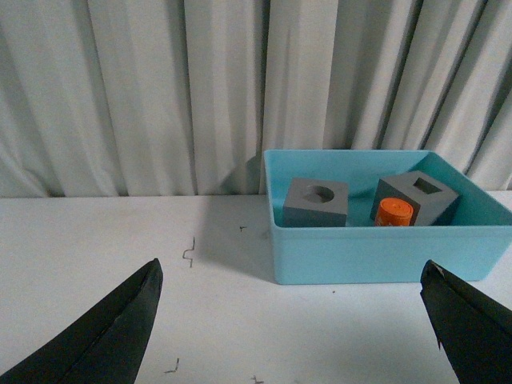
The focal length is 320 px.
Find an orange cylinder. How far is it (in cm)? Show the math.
Location: (395, 212)
Endpoints: (378, 212), (413, 212)
Apparent size = 413 - 378 = 35 px
Physical size ≈ 4.7 cm
Distance from the camera = focal length · physical size / apparent size = 320 · 4.7 / 35 = 43.0 cm
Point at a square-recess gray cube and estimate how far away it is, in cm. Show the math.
Location: (315, 203)
Endpoints: (285, 202), (347, 202)
Apparent size = 347 - 285 = 62 px
Physical size ≈ 8.7 cm
Distance from the camera = focal length · physical size / apparent size = 320 · 8.7 / 62 = 44.9 cm
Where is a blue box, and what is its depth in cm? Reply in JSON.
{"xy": [362, 252], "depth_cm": 40.1}
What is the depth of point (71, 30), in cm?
46.5
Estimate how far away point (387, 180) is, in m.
0.522
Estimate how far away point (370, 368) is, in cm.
33.8
